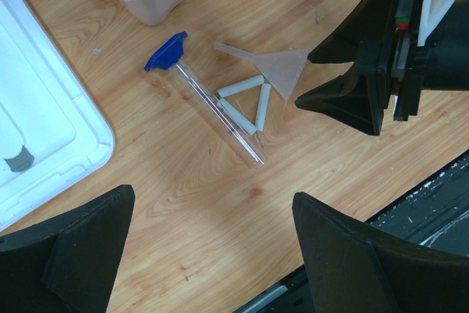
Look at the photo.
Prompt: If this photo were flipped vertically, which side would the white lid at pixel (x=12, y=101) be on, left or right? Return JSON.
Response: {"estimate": "left"}

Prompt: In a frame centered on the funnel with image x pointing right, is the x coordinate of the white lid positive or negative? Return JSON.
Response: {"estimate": "negative"}

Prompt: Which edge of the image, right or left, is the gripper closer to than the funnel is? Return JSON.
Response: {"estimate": "left"}

